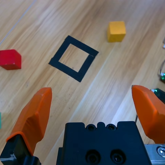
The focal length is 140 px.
Prompt: Is the black tape square at (x=83, y=45) further back in the scene than the red cube at (x=10, y=59)?
Response: yep

Prompt: From the camera, how far is the surface at (x=127, y=16)? In mm, please.
Response: 404 mm

Prompt: Which lies at a shorter distance from the camera: the surface at (x=147, y=111) or the surface at (x=153, y=75)?
Response: the surface at (x=147, y=111)

Prompt: Could you check which is nearer to the camera, the surface at (x=35, y=89) or the surface at (x=80, y=152)?
Response: the surface at (x=80, y=152)

Prompt: Please tell me the depth of the yellow cube at (x=116, y=31) as seen from the camera. In mm, please.
Response: 349 mm

